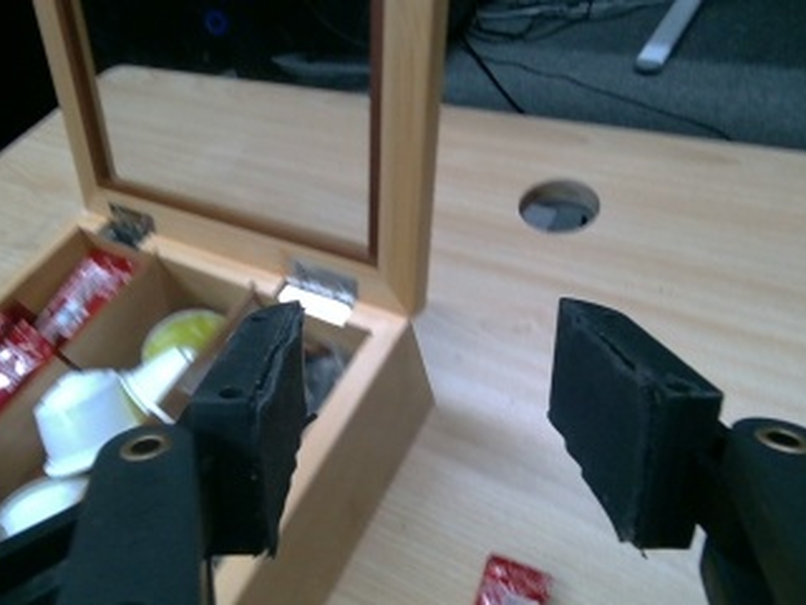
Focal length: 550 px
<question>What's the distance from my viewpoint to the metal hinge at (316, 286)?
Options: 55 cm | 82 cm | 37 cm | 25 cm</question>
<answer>25 cm</answer>
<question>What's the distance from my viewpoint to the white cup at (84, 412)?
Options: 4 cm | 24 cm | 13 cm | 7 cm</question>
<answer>24 cm</answer>
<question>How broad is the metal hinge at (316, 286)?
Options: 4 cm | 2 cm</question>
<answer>2 cm</answer>
